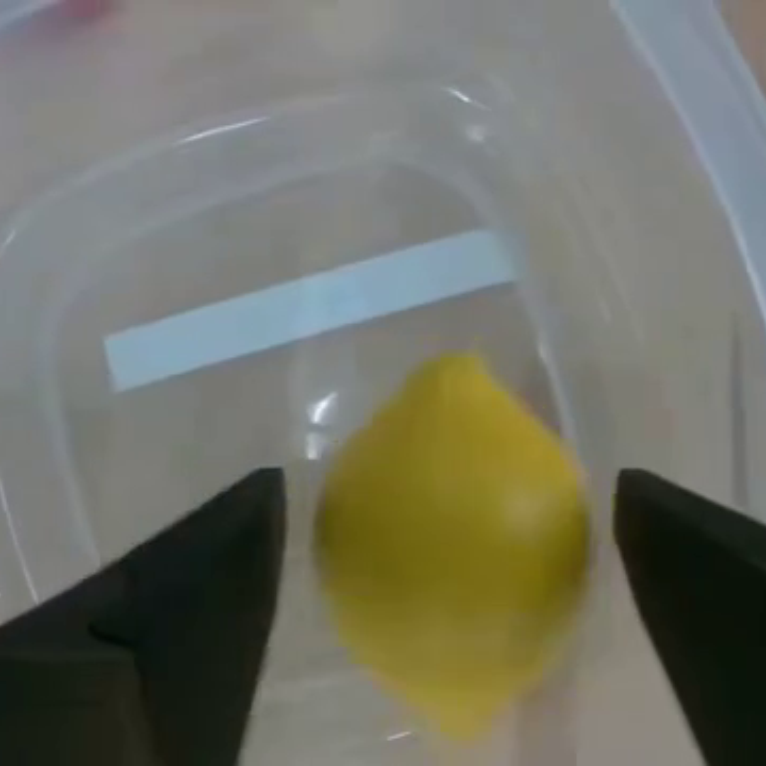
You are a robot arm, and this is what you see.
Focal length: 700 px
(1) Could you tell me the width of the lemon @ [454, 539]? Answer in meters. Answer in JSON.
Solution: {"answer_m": 0.046}
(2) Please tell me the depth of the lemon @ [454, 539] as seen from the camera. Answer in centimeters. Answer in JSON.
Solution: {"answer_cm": 10.0}
